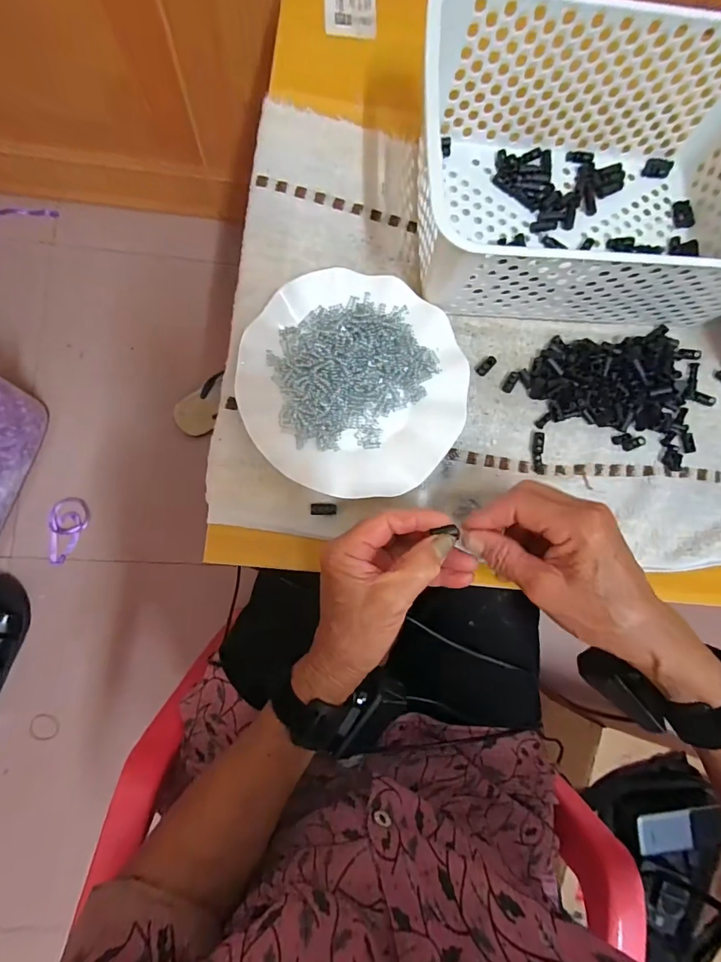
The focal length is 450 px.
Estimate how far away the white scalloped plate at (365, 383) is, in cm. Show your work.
Opposite edges: (234, 383), (469, 383)
True size ≈ 19.5 cm
Apparent size = 469 − 234 = 235 px
Depth = focal length × true size / apparent size = 450 × 19.5 / 235 = 37.3 cm
